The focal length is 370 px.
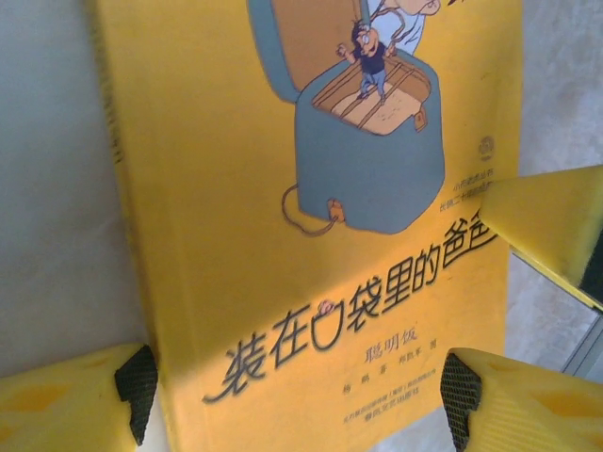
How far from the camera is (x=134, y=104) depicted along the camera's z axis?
0.079 meters

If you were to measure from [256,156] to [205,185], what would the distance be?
1.5 centimetres

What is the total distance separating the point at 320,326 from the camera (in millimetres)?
115

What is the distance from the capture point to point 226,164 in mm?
91

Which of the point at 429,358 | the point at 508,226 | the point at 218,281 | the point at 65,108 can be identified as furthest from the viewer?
the point at 429,358

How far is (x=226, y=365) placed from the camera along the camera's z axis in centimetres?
10.2

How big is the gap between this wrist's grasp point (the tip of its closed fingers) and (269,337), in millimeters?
16

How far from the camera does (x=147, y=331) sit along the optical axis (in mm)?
94

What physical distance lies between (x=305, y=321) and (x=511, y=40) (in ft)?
0.416

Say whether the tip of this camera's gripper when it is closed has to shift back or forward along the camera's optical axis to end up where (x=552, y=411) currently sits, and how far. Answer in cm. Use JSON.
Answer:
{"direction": "back", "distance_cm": 2.7}

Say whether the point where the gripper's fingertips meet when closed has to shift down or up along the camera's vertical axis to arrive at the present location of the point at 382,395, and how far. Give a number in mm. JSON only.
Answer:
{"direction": "down", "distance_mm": 27}

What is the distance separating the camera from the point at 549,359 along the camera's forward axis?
31.5 centimetres

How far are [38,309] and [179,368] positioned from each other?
0.117ft

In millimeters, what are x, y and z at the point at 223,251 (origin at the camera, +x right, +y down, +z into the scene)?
(-18, 6, 95)

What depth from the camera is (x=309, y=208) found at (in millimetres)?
104

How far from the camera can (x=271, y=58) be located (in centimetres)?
9.1

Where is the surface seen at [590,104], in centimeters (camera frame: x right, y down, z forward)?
(20.6, -8.7, 25.5)

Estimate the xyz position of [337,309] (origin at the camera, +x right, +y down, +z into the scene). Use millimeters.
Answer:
(13, 25, 117)

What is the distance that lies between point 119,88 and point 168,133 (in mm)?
13

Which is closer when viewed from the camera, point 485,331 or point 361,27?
point 361,27

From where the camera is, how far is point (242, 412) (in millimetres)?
108

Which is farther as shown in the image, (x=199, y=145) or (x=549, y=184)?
(x=549, y=184)

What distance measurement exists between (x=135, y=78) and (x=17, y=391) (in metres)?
0.066

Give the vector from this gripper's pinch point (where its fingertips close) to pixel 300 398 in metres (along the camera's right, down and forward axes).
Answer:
(0.001, 0.020, 0.023)

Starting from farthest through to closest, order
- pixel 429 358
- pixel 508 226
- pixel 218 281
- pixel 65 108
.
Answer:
pixel 429 358 > pixel 508 226 > pixel 218 281 > pixel 65 108

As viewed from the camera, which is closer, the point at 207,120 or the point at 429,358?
the point at 207,120

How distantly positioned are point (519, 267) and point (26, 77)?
262mm
